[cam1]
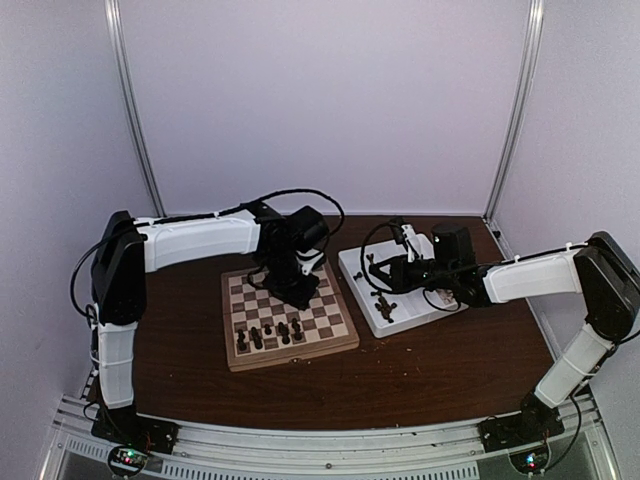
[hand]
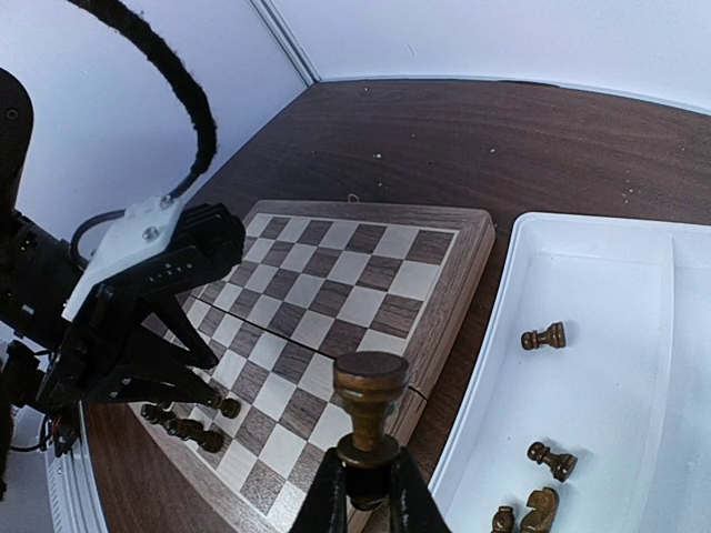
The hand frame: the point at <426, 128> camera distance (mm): 425
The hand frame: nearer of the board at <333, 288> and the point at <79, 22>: board at <333, 288>
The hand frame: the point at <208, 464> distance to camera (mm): 245
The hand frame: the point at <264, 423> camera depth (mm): 247
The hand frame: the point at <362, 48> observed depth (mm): 588
